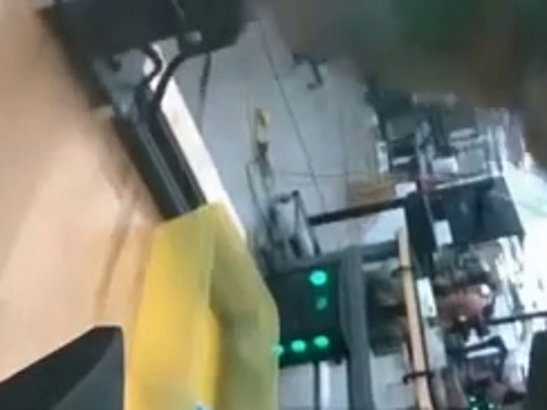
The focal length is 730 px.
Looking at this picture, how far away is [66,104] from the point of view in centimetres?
56.7

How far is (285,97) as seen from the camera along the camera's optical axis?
5.224 metres

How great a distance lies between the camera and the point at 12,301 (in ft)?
1.454

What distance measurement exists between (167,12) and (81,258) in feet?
0.686

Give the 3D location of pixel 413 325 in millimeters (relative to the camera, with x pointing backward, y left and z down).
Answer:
(-3463, -665, 580)

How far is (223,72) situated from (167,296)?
3.575 metres

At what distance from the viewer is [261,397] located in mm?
722

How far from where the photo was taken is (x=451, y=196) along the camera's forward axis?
4.098 m

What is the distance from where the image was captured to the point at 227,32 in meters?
0.586

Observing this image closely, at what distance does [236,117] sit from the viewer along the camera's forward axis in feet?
13.611

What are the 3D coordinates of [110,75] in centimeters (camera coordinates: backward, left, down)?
(-61.1, 13.7, -10.8)

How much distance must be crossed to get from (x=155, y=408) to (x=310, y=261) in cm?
340.3

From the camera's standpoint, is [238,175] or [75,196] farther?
[238,175]

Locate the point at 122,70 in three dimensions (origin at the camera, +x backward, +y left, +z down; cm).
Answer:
(-63.0, 13.1, -11.6)

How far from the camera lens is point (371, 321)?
3.794 meters

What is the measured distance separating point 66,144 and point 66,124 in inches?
0.68

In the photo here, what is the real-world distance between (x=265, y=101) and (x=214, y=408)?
163.01 inches

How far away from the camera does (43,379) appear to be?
0.081m

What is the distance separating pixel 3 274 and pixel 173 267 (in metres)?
0.204
